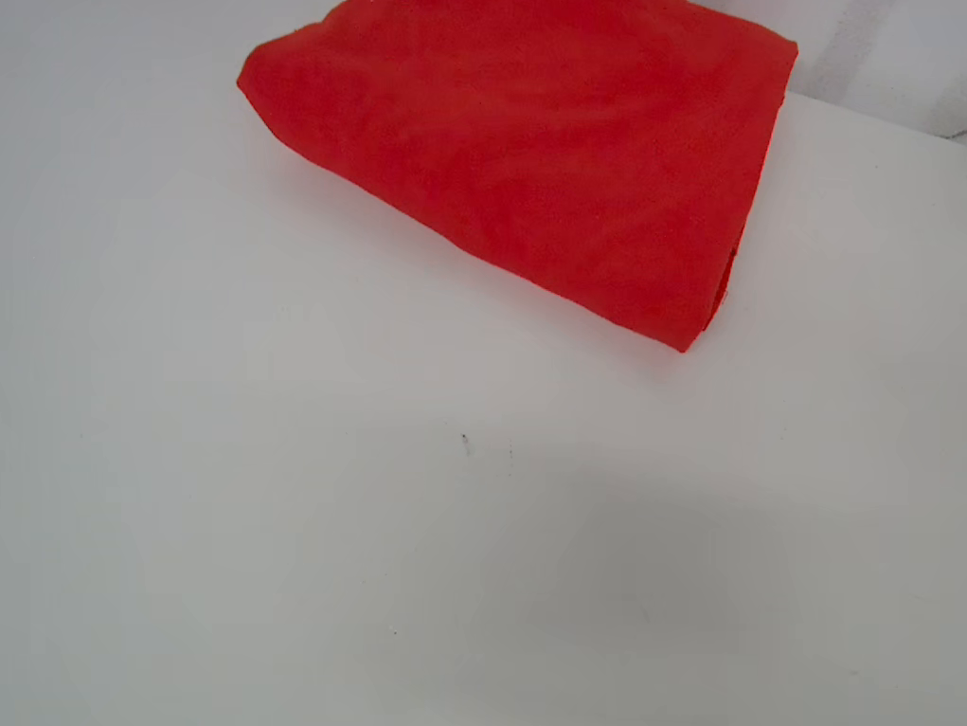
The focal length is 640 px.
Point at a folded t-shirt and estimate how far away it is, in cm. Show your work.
Location: (524, 122)
Opposite edges: (340, 5), (750, 206)
Span in pixels = sqrt((750 - 340)**2 + (206 - 5)**2) = 457 px
True span ~ 23.3 cm
Distance from the camera = focal length * true span / span in pixels = 640 * 23.3 / 457 = 32.6 cm
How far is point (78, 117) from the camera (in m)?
0.32
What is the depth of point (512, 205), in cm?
30.0
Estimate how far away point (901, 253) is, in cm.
37.9
